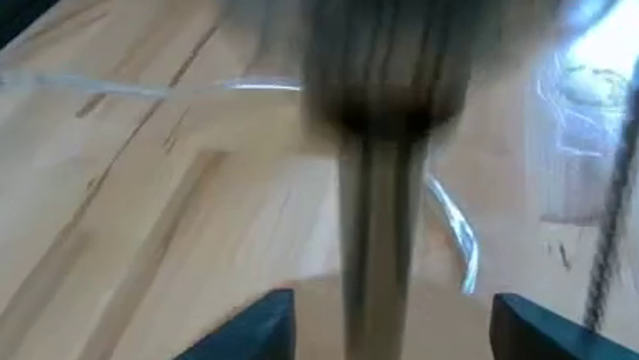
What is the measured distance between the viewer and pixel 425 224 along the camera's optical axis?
25.6cm

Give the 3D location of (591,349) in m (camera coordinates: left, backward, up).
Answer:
(-0.039, -0.075, -0.024)

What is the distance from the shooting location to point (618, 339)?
20.5cm

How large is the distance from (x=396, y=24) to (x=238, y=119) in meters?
0.264

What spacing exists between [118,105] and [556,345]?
31.6 cm

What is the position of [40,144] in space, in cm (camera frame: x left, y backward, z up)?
(16.1, -31.5, 2.0)

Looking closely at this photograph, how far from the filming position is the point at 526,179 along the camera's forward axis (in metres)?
0.274

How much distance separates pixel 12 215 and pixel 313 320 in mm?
179

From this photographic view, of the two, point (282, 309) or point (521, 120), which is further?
point (521, 120)

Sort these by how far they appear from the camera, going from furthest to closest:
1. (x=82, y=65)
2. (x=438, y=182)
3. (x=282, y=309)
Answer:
1. (x=82, y=65)
2. (x=438, y=182)
3. (x=282, y=309)

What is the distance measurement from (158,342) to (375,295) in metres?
0.147

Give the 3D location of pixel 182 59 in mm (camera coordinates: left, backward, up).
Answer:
(93, -377, 81)

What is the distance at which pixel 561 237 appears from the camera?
0.245m

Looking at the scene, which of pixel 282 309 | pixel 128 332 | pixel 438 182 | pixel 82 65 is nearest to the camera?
pixel 282 309

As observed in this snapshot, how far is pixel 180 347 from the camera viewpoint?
21.3 cm

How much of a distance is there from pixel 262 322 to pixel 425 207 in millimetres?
186

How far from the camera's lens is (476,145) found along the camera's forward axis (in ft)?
0.967

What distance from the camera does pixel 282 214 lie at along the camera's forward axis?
0.265m

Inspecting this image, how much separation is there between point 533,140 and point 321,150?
11.6cm

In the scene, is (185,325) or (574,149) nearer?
(185,325)

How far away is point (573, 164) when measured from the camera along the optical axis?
0.920 feet

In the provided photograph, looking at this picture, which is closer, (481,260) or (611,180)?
(481,260)

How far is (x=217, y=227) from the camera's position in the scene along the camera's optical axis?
10.24 inches
